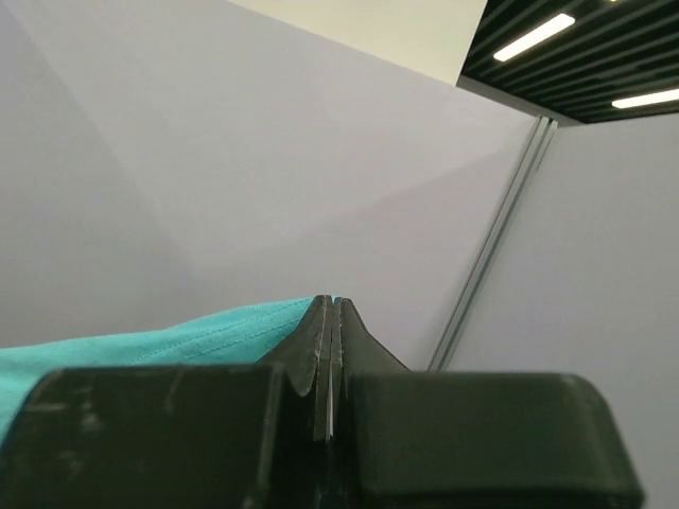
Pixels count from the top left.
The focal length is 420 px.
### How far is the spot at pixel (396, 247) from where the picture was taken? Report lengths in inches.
35.0

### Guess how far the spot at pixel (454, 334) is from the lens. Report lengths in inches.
35.8

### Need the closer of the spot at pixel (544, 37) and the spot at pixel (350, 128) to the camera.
spot at pixel (350, 128)

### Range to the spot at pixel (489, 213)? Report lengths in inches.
34.6

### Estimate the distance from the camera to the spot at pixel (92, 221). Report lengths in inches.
34.4

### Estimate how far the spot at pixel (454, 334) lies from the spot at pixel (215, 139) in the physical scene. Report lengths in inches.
25.7

